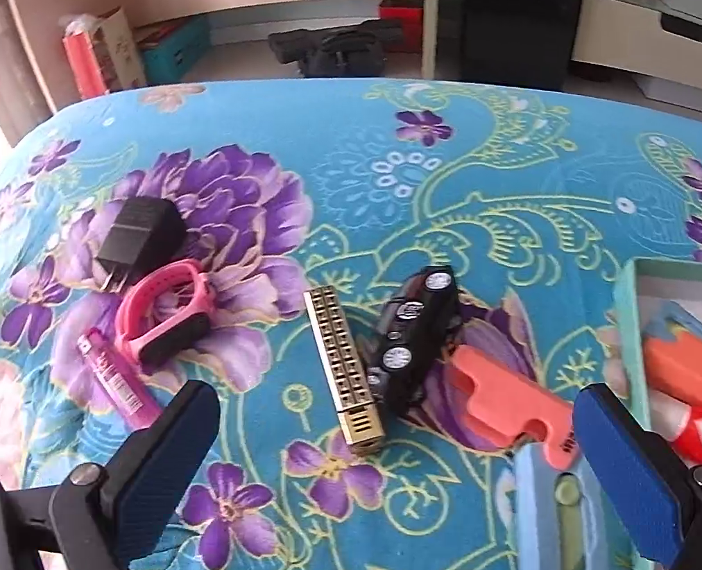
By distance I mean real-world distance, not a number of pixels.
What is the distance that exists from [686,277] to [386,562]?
0.212 metres

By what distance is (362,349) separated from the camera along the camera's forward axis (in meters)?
0.209

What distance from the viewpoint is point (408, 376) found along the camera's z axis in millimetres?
177

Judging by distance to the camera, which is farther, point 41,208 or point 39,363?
point 41,208

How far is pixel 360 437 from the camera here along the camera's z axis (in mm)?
164

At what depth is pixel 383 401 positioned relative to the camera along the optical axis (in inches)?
6.78

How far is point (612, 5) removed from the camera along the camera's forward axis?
84.1 cm

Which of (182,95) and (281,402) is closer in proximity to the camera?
(281,402)

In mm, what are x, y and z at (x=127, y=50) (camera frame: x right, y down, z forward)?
(-756, -741, 1101)

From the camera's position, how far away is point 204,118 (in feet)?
1.127

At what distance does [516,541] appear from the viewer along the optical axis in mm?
145

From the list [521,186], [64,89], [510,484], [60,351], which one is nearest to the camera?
[510,484]

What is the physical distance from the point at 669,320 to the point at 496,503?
0.415ft

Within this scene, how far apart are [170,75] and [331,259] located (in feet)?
4.683

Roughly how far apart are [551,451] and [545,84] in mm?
1255

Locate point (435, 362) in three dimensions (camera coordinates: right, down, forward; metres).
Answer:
(0.040, 0.038, 0.200)

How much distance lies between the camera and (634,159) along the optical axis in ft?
0.873

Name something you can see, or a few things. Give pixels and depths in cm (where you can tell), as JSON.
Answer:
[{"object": "black charger", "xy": [136, 236], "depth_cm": 23.3}, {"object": "black toy car", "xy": [417, 336], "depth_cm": 17.8}, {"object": "pink watch", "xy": [164, 319]}, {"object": "pink lighter", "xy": [115, 381], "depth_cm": 19.4}, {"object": "gold harmonica", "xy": [345, 371], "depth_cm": 18.4}, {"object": "orange-and-blue box cutter", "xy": [558, 528], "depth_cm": 13.3}]
